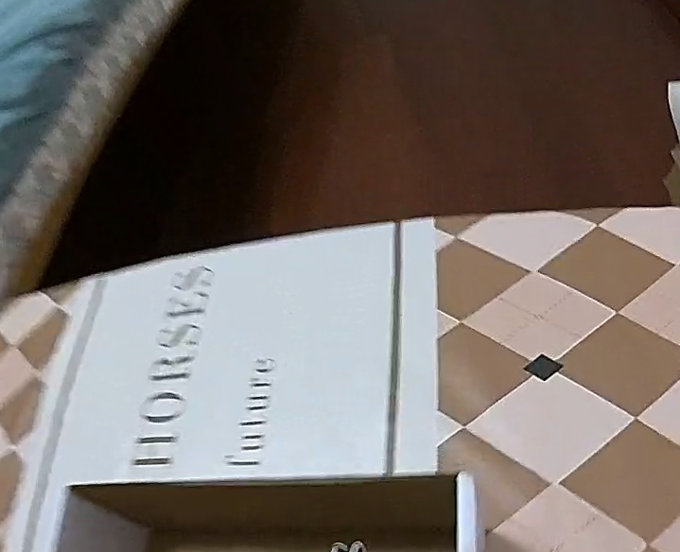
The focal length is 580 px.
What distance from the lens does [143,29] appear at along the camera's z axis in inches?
35.87

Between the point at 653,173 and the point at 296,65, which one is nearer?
the point at 653,173

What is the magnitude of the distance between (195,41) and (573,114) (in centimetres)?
126.8

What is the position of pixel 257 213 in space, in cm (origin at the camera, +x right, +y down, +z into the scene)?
(-15.7, -12.5, 112.7)

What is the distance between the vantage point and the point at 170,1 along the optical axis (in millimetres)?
1025

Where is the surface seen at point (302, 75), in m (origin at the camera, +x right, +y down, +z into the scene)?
(-0.090, -0.518, 1.429)

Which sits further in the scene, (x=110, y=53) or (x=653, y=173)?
(x=653, y=173)

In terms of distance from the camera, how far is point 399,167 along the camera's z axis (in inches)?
43.02

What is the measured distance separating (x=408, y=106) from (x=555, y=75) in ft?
1.079

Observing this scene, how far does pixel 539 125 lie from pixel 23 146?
88.3cm

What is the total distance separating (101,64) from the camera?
79.2 cm

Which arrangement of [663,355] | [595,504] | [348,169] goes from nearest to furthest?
[595,504] < [663,355] < [348,169]

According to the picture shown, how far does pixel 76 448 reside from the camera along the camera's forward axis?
328 mm

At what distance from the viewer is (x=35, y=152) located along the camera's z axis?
0.633 m

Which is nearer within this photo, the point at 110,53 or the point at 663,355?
the point at 663,355

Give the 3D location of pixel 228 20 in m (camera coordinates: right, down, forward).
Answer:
(-0.361, -0.899, 1.850)

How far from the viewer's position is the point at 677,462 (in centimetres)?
22.1

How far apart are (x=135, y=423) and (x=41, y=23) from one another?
25.44 inches

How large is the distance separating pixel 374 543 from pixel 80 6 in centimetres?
83.6

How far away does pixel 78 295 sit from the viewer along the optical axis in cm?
42.1

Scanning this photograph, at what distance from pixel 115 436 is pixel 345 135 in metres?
0.971

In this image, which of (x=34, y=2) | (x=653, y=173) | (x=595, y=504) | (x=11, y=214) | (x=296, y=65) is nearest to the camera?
(x=595, y=504)

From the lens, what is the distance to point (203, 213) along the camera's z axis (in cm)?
118.1
